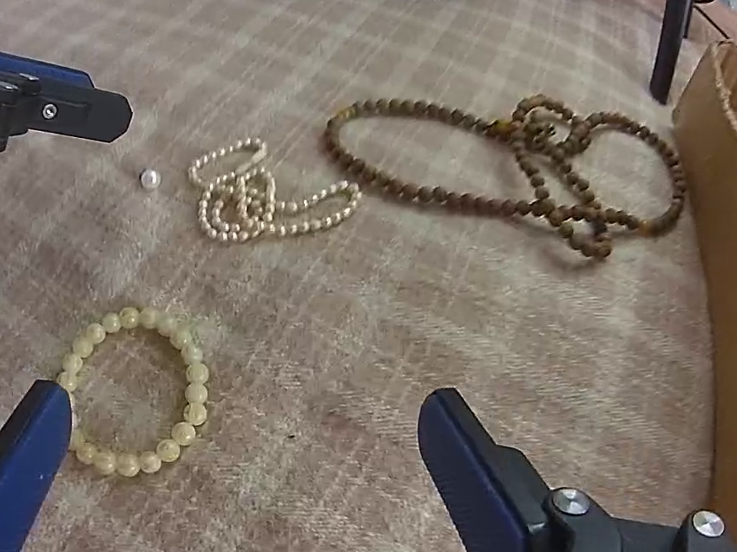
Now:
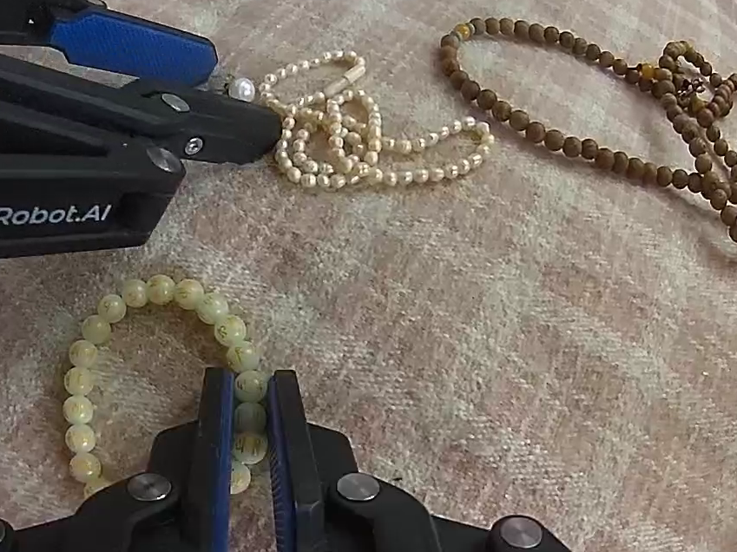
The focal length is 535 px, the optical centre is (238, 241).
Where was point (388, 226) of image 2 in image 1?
[279, 263]
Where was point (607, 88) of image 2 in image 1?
[466, 143]
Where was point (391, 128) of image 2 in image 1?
[283, 194]
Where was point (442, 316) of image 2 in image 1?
[318, 322]
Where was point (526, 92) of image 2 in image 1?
[393, 156]
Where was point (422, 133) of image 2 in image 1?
[306, 196]
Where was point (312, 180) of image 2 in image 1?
[224, 236]
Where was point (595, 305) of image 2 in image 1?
[441, 309]
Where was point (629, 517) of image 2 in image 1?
hidden
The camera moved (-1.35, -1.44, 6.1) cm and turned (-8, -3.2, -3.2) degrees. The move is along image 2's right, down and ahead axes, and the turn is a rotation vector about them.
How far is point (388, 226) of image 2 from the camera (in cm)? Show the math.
Match in image 1: (279, 263)
Lens distortion: small
With the camera's turn undone = (279, 263) rotated by (8, 3.2, 3.2) degrees = (310, 191)
Disparity in x = 310 - 388 = -78 px
Pixels from centre = 310 - 238 = 72 px
Depth = (focal length * move right - pixels from centre * move ahead) / disparity = (535 * (-1.35) - 72 * 6.1) / (-78) = (-722.25 - 439.2) / (-78) = -1161.45 / (-78) = 14.9 cm
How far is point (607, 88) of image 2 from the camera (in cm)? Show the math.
Match in image 1: (466, 143)
Lens distortion: too large to triangulate
Depth: about 16.0 cm
